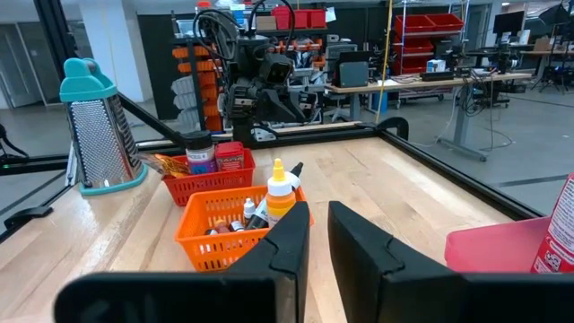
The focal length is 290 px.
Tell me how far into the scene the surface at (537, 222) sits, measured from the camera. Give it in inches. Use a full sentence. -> The range from the camera to the surface at (537, 222) is 11.2 inches.
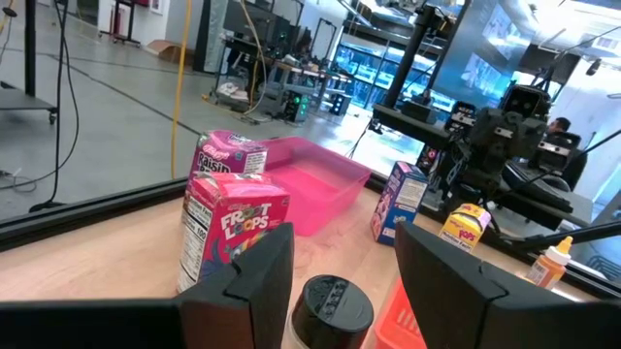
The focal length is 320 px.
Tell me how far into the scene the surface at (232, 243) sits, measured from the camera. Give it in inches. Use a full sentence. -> The range from the camera to the surface at (232, 243) is 10.1 inches.
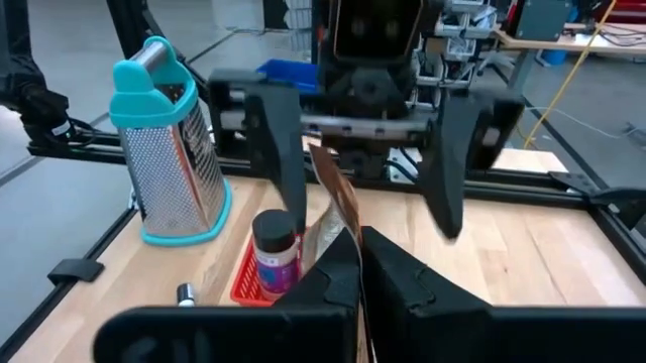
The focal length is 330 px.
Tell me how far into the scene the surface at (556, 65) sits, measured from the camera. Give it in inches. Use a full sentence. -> The range from the camera to the surface at (556, 65) is 151.3 inches.
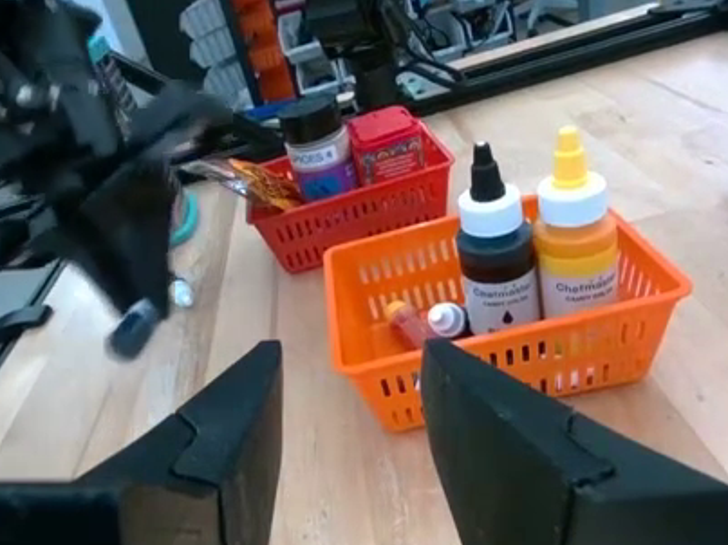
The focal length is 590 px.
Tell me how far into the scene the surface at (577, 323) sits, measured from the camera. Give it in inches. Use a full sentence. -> The range from the camera to the surface at (577, 323) is 10.0 inches.
